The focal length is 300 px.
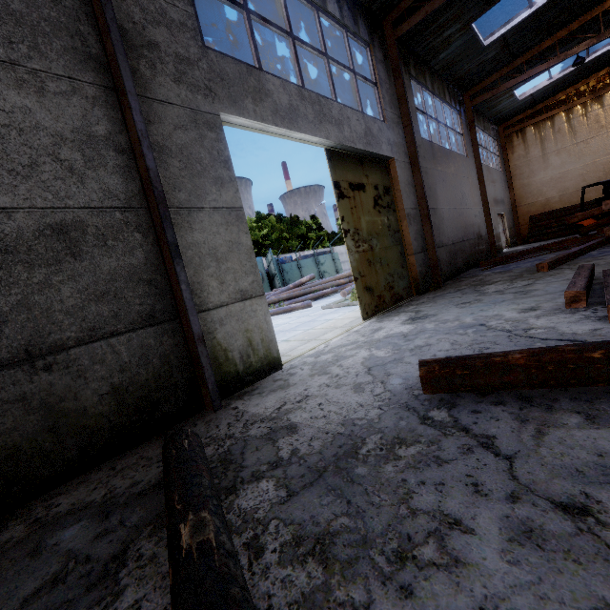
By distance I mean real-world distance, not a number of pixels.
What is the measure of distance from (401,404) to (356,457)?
0.80 meters

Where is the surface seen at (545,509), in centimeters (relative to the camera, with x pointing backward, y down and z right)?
(-144, 97, 114)

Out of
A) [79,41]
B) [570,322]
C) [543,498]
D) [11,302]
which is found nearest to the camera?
[543,498]

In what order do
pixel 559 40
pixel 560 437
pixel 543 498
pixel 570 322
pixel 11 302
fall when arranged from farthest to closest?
pixel 559 40 → pixel 570 322 → pixel 11 302 → pixel 560 437 → pixel 543 498

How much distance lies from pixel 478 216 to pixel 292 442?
1526 centimetres

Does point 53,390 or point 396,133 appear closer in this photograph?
point 53,390

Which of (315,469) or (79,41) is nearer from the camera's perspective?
(315,469)

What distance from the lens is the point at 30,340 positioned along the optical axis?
8.89ft

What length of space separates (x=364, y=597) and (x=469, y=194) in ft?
50.4

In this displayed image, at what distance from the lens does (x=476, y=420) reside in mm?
2254

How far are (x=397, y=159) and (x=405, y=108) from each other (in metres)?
1.73

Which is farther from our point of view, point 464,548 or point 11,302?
point 11,302

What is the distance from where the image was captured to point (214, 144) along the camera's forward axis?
4.30m

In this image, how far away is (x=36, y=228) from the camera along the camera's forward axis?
282 cm

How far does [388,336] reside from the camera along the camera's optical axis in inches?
203

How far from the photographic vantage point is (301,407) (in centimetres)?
320

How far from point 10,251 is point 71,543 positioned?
2.39 meters

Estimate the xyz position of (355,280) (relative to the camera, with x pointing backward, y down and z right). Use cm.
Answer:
(-684, -55, 114)

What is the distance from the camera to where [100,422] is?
301 centimetres

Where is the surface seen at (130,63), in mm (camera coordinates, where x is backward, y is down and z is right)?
(-3576, -2833, -2051)

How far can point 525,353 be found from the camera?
2436mm

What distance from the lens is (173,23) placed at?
4.04 meters

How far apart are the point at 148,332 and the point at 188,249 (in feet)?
3.72
